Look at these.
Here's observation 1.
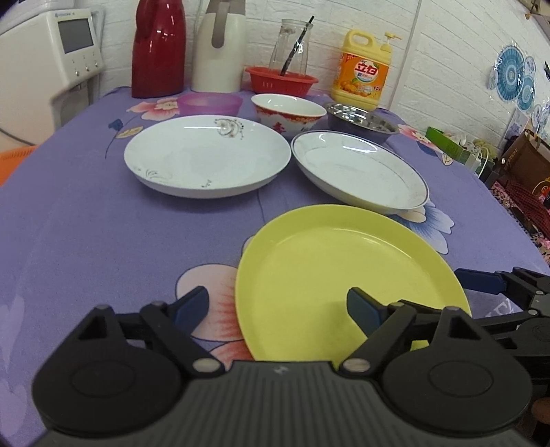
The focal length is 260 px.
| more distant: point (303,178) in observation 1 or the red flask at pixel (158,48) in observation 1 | the red flask at pixel (158,48) in observation 1 |
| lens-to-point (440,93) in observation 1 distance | 76.9 cm |
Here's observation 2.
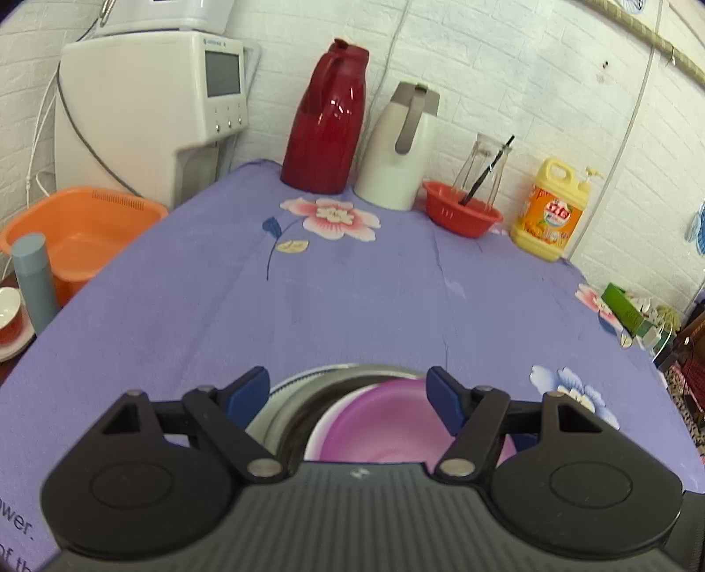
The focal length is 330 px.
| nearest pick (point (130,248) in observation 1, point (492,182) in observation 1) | point (130,248) in observation 1 |
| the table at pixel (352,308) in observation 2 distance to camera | 33.9 cm |
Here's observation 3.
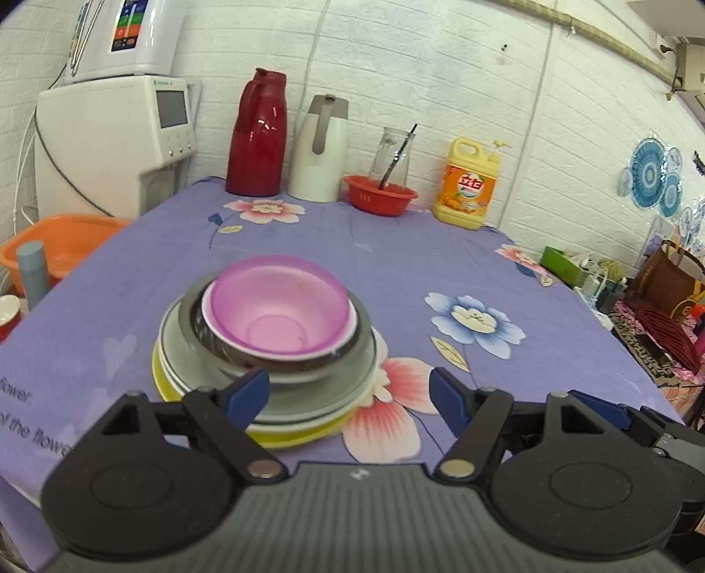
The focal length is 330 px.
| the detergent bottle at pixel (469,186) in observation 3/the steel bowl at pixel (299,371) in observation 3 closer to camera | the steel bowl |
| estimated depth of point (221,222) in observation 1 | 21.3 cm |
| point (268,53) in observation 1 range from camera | 61.4 cm |
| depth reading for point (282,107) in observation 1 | 39.2 cm |
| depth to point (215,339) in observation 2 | 24.9 cm |
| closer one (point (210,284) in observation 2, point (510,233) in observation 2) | point (210,284) in observation 2 |
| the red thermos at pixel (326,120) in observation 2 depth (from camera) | 53.8 cm |
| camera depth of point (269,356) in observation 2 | 25.5 cm |
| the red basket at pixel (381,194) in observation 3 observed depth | 71.2 cm |
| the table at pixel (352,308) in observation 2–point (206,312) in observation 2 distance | 14.6 cm |
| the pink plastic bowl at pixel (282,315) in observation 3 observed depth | 25.0 cm |
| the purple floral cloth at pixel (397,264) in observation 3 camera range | 52.1 cm |
